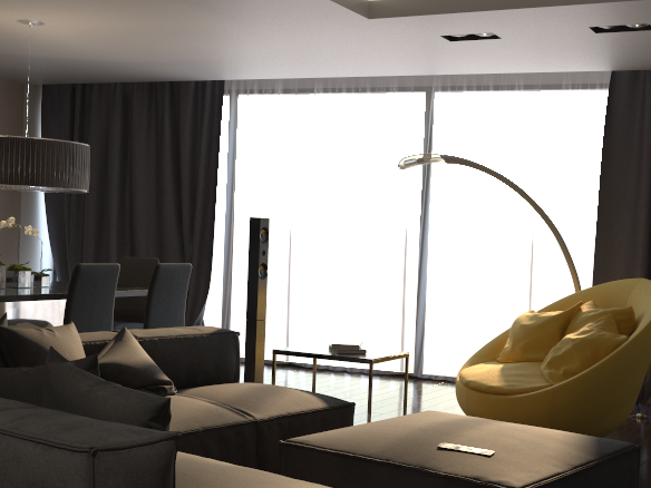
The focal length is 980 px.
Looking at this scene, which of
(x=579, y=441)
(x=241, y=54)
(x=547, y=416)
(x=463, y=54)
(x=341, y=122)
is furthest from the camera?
(x=341, y=122)

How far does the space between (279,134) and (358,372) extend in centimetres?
224

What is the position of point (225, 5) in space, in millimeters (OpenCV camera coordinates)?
(-573, -1389, 5801)

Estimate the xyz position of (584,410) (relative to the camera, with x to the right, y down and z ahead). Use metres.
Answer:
(1.38, 0.89, 5.14)

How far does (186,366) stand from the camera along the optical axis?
4.88 meters

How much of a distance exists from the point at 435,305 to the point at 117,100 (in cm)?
354

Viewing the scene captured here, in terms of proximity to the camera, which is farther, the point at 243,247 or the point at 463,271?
the point at 243,247

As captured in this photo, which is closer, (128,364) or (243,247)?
(128,364)

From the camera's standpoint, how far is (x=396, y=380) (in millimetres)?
8203

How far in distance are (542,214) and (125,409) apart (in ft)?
15.2

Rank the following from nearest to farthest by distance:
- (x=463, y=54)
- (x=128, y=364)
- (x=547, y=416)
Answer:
(x=128, y=364) < (x=547, y=416) < (x=463, y=54)

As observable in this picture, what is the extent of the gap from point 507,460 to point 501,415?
2.01m

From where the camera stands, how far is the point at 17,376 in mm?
2963

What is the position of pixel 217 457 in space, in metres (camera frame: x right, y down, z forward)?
(-0.43, 0.86, 3.95)

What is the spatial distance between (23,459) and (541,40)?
4.83 meters

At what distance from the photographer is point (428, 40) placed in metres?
6.48

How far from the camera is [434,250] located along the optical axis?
27.1 ft

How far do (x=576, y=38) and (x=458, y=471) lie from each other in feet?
12.2

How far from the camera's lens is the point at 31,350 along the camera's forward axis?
402 centimetres

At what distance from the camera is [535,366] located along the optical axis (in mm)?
5747

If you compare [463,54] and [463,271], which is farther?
[463,271]

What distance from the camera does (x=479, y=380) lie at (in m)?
5.65

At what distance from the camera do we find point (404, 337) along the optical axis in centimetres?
836
